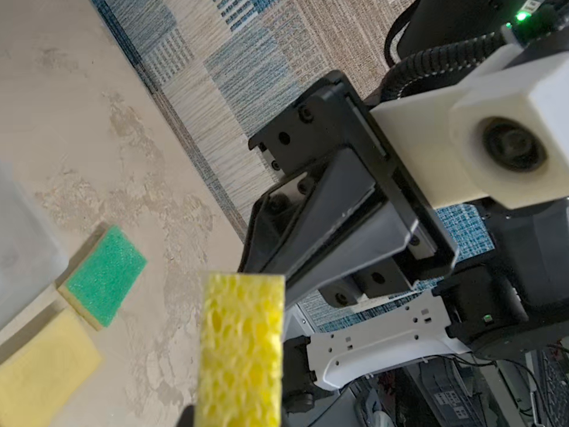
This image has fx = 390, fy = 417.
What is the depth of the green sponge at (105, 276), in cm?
47.7
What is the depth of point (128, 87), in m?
0.714
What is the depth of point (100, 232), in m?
0.532
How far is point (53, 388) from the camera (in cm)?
38.8
